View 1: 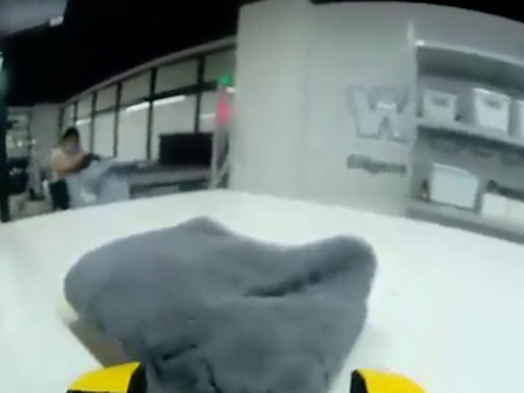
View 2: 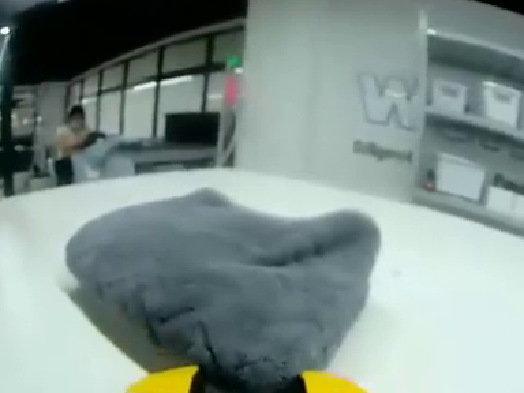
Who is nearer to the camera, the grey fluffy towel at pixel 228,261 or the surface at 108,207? The closer one is the grey fluffy towel at pixel 228,261.
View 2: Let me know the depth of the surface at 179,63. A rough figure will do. I'd estimate 393 cm.
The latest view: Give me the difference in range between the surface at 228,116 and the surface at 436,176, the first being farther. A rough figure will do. By about 83 cm.
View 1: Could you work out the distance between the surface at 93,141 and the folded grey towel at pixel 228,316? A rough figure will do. I get 603 cm.
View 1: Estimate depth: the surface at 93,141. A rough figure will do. Approximately 503 cm.
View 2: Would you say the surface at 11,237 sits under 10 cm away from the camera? no
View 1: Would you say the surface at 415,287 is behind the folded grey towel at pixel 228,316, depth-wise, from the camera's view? yes
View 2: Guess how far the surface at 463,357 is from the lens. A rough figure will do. I'd estimate 15 cm.
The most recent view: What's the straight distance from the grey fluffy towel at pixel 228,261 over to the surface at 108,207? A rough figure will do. roughly 36 cm
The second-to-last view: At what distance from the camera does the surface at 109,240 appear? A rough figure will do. Somewhere near 40 cm.
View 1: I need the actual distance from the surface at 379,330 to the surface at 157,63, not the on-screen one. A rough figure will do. About 474 cm.
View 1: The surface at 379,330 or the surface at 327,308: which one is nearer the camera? That would be the surface at 327,308.
